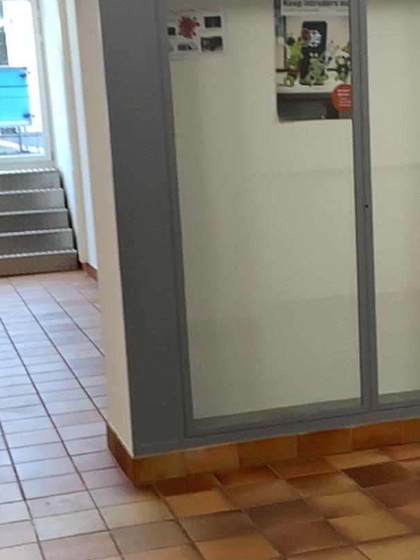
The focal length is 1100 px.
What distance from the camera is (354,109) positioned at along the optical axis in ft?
15.0

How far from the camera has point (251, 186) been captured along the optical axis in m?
4.92

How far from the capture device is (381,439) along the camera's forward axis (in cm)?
479

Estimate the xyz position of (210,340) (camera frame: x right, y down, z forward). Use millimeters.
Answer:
(4, 276, 4944)

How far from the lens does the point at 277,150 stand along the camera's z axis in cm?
493

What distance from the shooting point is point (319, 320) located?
4949mm

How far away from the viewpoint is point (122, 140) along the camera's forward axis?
4.37 m

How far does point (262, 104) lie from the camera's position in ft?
16.0

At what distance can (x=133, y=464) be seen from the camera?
15.2ft

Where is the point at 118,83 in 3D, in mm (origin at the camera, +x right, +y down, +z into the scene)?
(-356, -765, 4326)

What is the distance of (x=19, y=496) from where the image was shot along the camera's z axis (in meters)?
4.42
